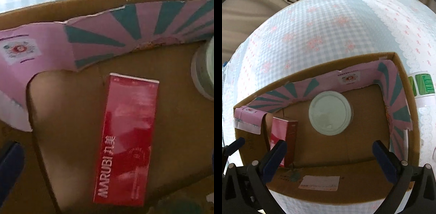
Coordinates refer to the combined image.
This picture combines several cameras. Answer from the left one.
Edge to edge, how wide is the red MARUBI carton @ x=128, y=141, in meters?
0.037 m
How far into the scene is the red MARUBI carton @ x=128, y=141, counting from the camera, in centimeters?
15.6 cm
